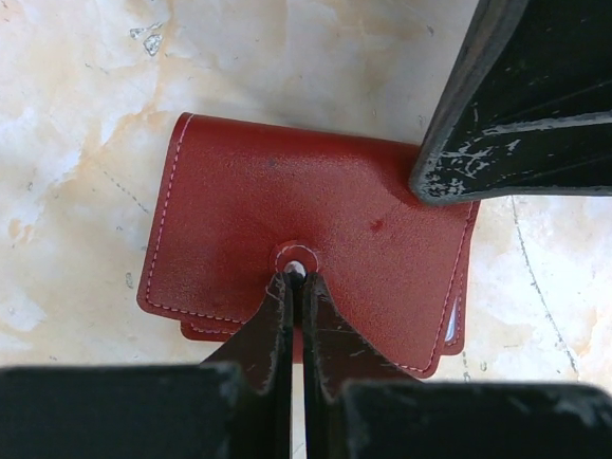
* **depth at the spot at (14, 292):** 16.5 cm.
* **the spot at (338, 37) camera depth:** 16.5 cm.
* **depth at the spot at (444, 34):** 16.7 cm.
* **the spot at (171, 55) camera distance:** 16.3 cm.
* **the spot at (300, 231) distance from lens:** 15.0 cm.
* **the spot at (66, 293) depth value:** 16.6 cm.
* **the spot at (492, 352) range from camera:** 17.6 cm.
